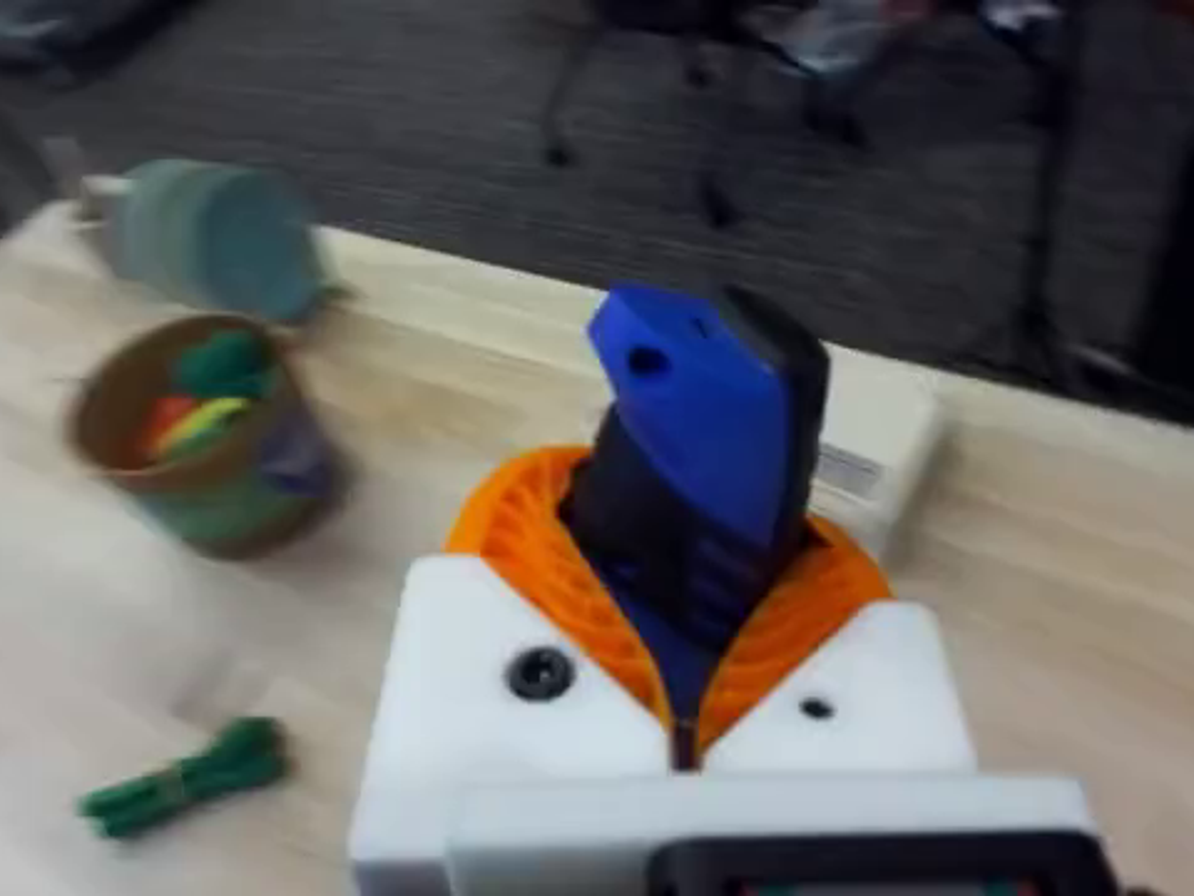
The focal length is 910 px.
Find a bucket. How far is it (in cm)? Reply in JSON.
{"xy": [237, 496], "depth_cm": 53.6}
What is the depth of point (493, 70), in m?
3.017
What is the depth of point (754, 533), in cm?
16.7
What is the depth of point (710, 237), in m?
2.247
